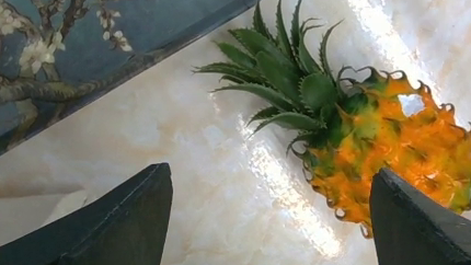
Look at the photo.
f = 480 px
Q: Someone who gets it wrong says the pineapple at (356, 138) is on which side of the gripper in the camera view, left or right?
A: left
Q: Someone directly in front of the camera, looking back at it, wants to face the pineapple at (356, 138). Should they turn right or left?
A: left
